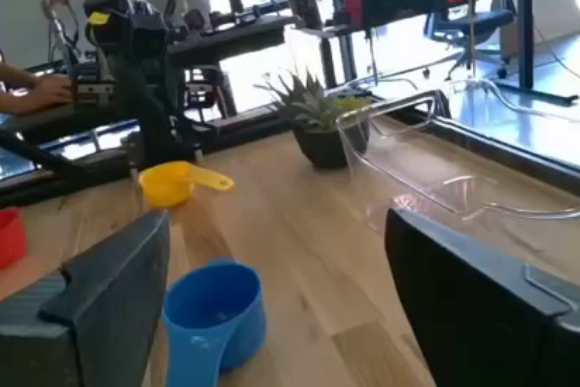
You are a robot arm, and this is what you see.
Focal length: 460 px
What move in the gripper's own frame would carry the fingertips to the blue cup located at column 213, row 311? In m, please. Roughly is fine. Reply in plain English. About 0.03 meters left, 0.20 meters down and 0.20 meters forward.
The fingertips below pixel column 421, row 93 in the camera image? Yes.
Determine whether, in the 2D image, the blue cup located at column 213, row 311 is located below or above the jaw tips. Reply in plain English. In the 2D image, the blue cup located at column 213, row 311 is below the jaw tips.
